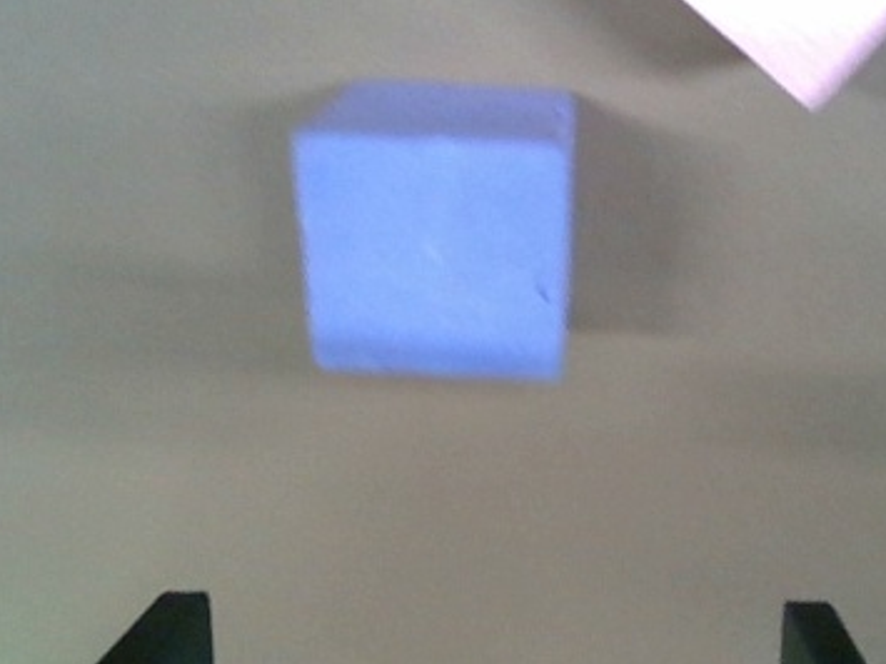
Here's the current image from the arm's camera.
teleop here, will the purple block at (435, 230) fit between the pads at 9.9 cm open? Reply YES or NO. YES
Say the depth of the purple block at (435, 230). 21.9 cm
